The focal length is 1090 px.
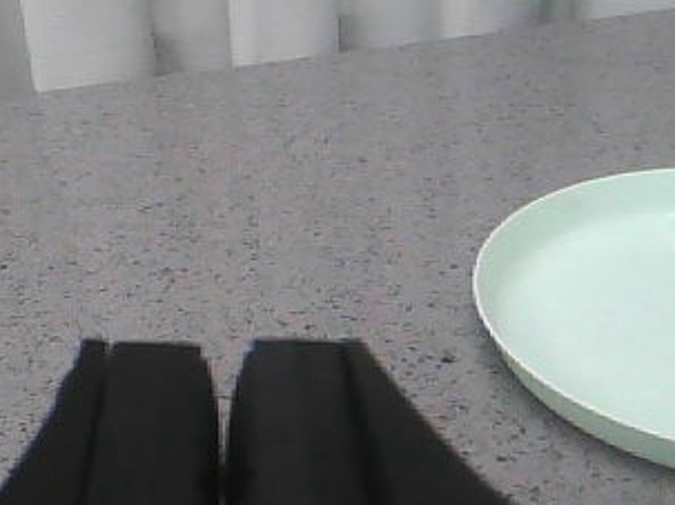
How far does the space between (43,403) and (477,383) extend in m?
0.159

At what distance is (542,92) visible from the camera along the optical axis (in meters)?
0.624

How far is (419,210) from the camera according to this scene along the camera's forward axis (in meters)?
0.513

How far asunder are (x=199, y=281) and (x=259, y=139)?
14.6 cm

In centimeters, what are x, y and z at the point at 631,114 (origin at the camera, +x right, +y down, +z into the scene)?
(15.3, -7.3, 58.8)

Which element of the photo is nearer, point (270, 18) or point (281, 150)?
point (281, 150)

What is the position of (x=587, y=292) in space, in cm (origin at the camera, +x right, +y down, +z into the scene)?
(9.6, 1.5, 44.0)

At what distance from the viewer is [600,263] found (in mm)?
456

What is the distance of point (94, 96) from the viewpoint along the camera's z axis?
2.204 feet

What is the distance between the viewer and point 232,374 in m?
0.410

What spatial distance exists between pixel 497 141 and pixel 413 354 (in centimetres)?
19.2

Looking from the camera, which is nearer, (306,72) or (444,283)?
(444,283)

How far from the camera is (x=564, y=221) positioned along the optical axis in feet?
1.543

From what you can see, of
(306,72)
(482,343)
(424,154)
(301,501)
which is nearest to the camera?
(301,501)

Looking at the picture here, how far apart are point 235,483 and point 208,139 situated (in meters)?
0.514

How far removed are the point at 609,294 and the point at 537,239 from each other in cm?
3.8

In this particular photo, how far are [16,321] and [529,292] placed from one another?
210mm

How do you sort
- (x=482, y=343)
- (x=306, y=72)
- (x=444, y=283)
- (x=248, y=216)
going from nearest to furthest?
(x=482, y=343)
(x=444, y=283)
(x=248, y=216)
(x=306, y=72)

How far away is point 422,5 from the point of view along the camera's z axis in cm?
72.0

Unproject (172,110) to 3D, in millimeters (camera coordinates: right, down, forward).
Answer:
(-98, -85, 644)

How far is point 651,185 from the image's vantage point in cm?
48.2

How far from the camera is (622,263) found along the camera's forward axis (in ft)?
1.493
